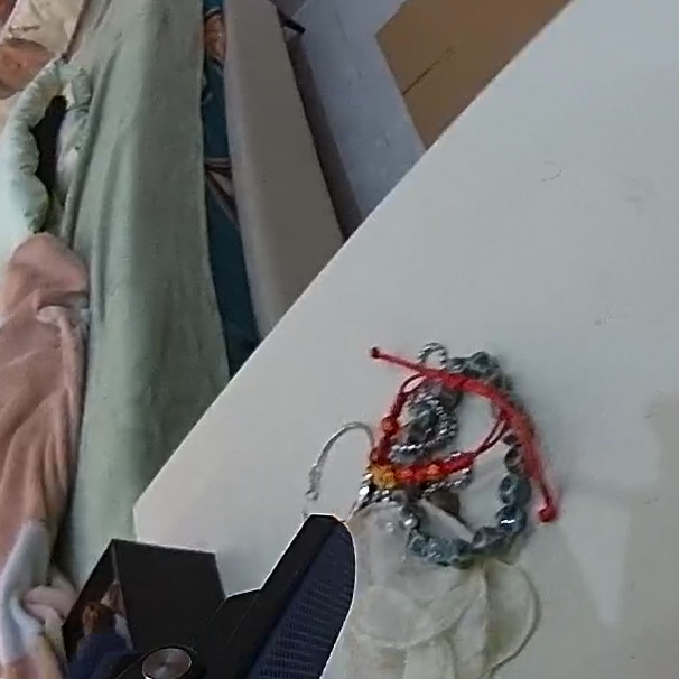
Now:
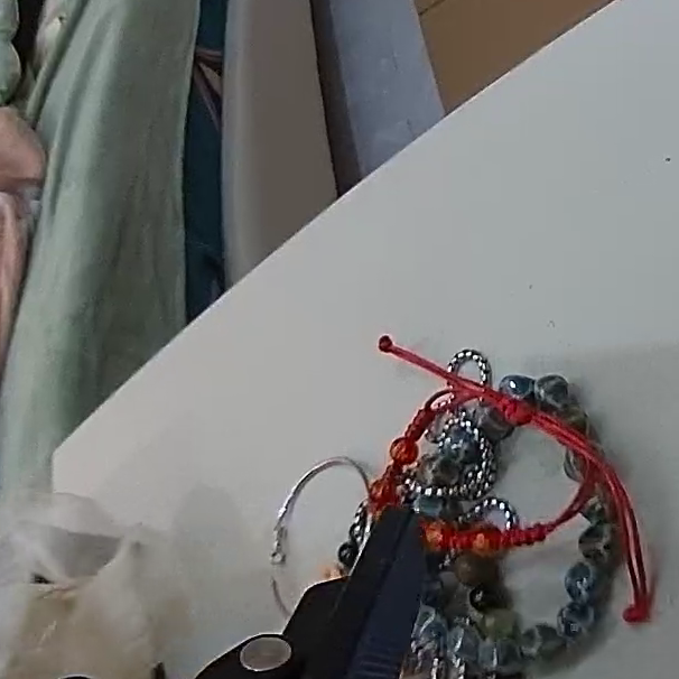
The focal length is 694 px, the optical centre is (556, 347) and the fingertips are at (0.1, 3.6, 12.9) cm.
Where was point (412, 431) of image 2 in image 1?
[394, 411]
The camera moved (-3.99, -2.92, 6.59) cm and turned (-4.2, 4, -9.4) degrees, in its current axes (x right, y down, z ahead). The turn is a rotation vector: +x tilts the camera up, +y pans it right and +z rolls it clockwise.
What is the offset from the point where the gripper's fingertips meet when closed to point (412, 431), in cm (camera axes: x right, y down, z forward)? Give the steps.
In image 1: (394, 411)
Lens distortion: small
With the camera's turn undone = (394, 411) rotated by (4.2, -4, 9.4) degrees = (338, 329)
Disparity in y = 329 - 431 = -102 px
Pixels from centre = 329 - 347 = -18 px
Depth = (focal length * move down - pixels from centre * move ahead) / disparity = (694 * (-2.92) - (-18) * 6.59) / (-102) = (-2026.48 - (-118.62)) / (-102) = -1907.86 / (-102) = 18.7 cm
Right of the camera = (x - centre x) * depth / focal length = (412 - 556) * 18.7 / 694 = -3.9 cm
Down from the camera = (y - centre y) * depth / focal length = (431 - 347) * 18.7 / 694 = 2.3 cm
Offset = (right, down, depth) - fingertips = (-3.9, 2.3, 18.7) - (0.1, 3.6, 12.9) = (-4.0, -1.3, 5.8) cm
If I closed now, would that point be between the fingertips? no
